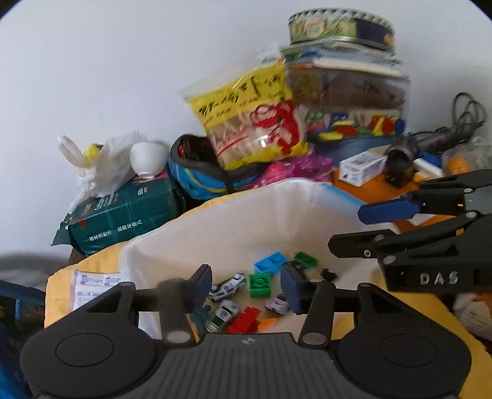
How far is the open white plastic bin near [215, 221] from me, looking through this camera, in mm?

About 275 millimetres

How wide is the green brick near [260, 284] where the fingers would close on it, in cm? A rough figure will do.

About 3 centimetres

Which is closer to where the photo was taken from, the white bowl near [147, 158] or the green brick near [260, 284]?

The green brick

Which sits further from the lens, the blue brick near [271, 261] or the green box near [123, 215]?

The green box

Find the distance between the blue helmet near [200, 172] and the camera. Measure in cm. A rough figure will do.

About 44 centimetres

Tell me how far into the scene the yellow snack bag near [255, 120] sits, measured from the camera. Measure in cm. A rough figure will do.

About 45 centimetres

